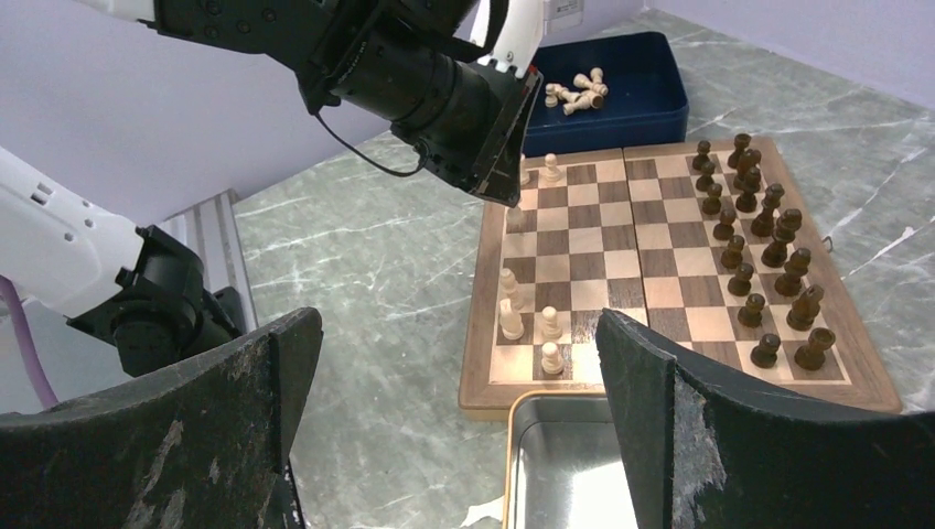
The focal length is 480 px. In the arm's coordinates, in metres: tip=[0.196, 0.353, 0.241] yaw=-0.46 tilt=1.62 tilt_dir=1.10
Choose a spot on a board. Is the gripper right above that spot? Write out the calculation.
Board: at (612, 247)
Going straight down, the gripper lands at: (535, 524)
Offset right in the picture ≈ 0.088 m
Offset up in the picture ≈ 0.210 m
Picture right, in the arm's axes = (cos(yaw), sin(yaw)) = (cos(-0.46), sin(-0.46)) = (0.896, -0.444)
Picture up, in the arm's axes = (-sin(yaw), cos(yaw)) = (0.444, 0.896)
Move = offset right * picture right + offset up * picture up = 0.088 * (0.896, -0.444) + 0.210 * (0.444, 0.896) = (0.172, 0.149) m
Goal = tip + move = (0.196, 0.353) + (0.172, 0.149) = (0.368, 0.502) m
Distance to move = sqrt(0.172^2 + 0.149^2) = 0.228 m
Lined up (within 0.02 m)? 0.228 >= 0.02, so no
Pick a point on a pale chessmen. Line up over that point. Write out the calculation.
Pale chessmen: at (511, 320)
Going straight down, the gripper lands at: (535, 524)
Offset right in the picture ≈ -0.004 m
Offset up in the picture ≈ 0.129 m
Picture right, in the arm's axes = (cos(yaw), sin(yaw)) = (cos(-0.46), sin(-0.46)) = (0.896, -0.444)
Picture up, in the arm's axes = (-sin(yaw), cos(yaw)) = (0.444, 0.896)
Move = offset right * picture right + offset up * picture up = -0.004 * (0.896, -0.444) + 0.129 * (0.444, 0.896) = (0.054, 0.117) m
Goal = tip + move = (0.196, 0.353) + (0.054, 0.117) = (0.250, 0.470) m
Distance to move = sqrt(0.054^2 + 0.117^2) = 0.129 m
Lined up before moving (within 0.02 m)? 0.129 >= 0.02, so no
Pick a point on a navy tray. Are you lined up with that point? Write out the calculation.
Navy tray: at (641, 118)
Going straight down, the gripper lands at: (535, 524)
Offset right in the picture ≈ 0.142 m
Offset up in the picture ≈ 0.348 m
Picture right, in the arm's axes = (cos(yaw), sin(yaw)) = (cos(-0.46), sin(-0.46)) = (0.896, -0.444)
Picture up, in the arm's axes = (-sin(yaw), cos(yaw)) = (0.444, 0.896)
Move = offset right * picture right + offset up * picture up = 0.142 * (0.896, -0.444) + 0.348 * (0.444, 0.896) = (0.282, 0.249) m
Goal = tip + move = (0.196, 0.353) + (0.282, 0.249) = (0.478, 0.602) m
Distance to move = sqrt(0.282^2 + 0.249^2) = 0.376 m
Lined up (within 0.02 m)? 0.376 >= 0.02, so no
